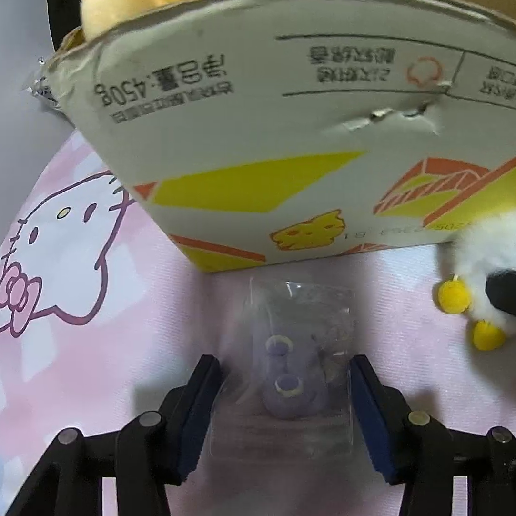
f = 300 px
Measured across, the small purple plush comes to 2.2 cm.
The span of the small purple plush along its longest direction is 3.6 cm.
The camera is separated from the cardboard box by 5.4 cm.
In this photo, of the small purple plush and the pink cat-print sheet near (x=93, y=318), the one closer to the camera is the small purple plush.
